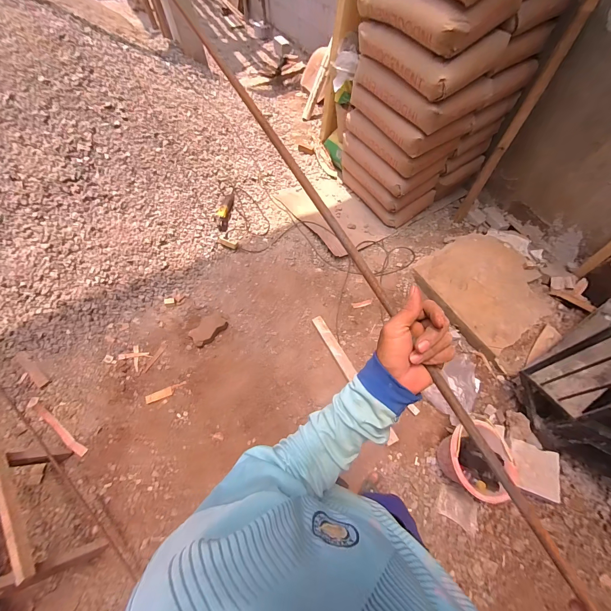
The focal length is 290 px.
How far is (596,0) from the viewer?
1.177 meters

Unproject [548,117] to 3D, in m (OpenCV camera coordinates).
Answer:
(1.319, -1.019, 1.565)

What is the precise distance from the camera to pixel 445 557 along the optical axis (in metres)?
1.123

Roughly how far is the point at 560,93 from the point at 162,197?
7.823 feet

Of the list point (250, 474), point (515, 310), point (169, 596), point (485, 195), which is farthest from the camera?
point (485, 195)

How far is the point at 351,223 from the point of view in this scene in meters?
2.116

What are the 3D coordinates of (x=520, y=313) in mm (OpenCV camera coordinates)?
(1162, 45, 1560)

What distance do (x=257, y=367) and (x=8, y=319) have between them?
4.937 feet

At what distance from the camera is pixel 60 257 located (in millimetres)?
1808

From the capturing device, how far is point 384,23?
131.9cm

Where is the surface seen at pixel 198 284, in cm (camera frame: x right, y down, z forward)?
(-72.8, -13.9, 196.0)

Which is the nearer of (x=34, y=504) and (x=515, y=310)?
(x=34, y=504)

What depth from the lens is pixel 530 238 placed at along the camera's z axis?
195.1 centimetres

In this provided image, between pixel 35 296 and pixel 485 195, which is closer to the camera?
pixel 35 296

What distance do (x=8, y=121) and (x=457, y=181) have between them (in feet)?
9.578

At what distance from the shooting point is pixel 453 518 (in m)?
1.192

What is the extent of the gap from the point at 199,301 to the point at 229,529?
1816 millimetres

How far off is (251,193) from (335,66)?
0.973 meters

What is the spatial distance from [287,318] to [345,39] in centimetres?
166.9

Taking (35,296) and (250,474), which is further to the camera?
(35,296)

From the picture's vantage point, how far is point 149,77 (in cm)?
207.0

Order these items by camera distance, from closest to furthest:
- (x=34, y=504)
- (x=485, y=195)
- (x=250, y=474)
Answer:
(x=250, y=474), (x=34, y=504), (x=485, y=195)

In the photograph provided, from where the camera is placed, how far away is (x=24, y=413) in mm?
1449
